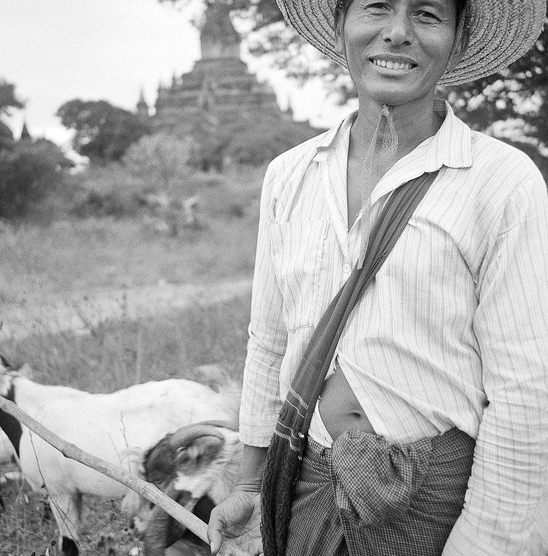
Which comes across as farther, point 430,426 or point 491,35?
point 491,35

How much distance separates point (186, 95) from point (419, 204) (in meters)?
53.3

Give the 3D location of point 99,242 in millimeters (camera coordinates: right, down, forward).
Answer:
(-4312, -904, 16467)

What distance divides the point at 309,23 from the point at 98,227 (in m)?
17.1

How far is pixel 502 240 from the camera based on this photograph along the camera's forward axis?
124 centimetres

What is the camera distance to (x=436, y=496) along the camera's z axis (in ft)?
4.43

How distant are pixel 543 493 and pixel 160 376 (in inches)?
136

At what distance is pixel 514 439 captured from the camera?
4.09ft

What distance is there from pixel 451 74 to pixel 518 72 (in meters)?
6.74

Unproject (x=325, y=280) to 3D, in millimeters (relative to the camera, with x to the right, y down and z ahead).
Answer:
(114, 4, 1434)

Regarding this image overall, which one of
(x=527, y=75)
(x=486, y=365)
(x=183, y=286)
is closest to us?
(x=486, y=365)

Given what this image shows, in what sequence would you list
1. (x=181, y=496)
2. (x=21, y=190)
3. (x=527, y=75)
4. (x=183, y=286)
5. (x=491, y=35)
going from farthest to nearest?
1. (x=21, y=190)
2. (x=183, y=286)
3. (x=527, y=75)
4. (x=181, y=496)
5. (x=491, y=35)

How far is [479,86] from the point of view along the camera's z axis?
8.24m

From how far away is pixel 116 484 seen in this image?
308 centimetres

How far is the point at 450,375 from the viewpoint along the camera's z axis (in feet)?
4.32

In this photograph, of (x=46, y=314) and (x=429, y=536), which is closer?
(x=429, y=536)

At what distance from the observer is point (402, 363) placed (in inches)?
52.6

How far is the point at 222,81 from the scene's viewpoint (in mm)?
52213

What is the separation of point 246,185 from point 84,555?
25.3 m

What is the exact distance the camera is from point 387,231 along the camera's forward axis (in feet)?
4.41

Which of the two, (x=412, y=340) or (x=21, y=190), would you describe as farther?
(x=21, y=190)

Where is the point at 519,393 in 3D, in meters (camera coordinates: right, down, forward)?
(0.46, 0.22, 1.24)

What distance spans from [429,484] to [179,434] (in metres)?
1.70
